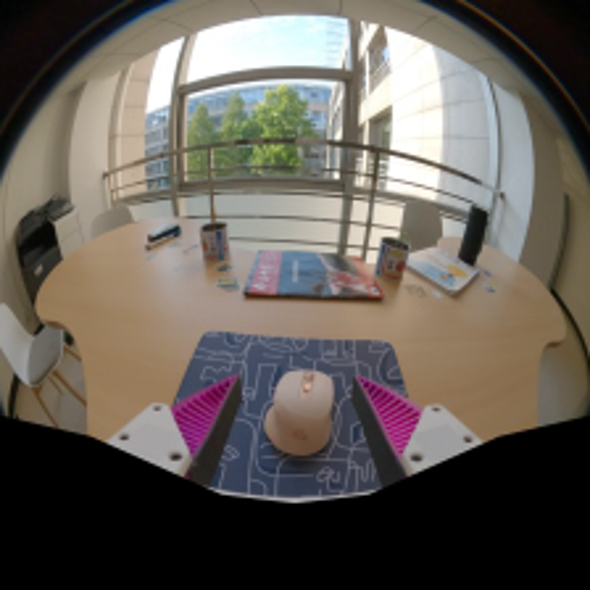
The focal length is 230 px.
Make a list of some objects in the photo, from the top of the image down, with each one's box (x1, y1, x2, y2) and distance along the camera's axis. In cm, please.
1. white chair: [400, 200, 443, 253], 127.9 cm
2. black cylindrical bottle: [458, 205, 487, 266], 62.9 cm
3. printed mug: [200, 224, 229, 261], 53.6 cm
4. printed mug: [374, 237, 408, 279], 48.5 cm
5. magazine: [406, 248, 479, 295], 55.5 cm
6. magazine: [245, 250, 382, 300], 51.7 cm
7. dark blue mouse pad: [174, 332, 408, 498], 18.7 cm
8. beige computer mouse: [263, 371, 335, 456], 19.1 cm

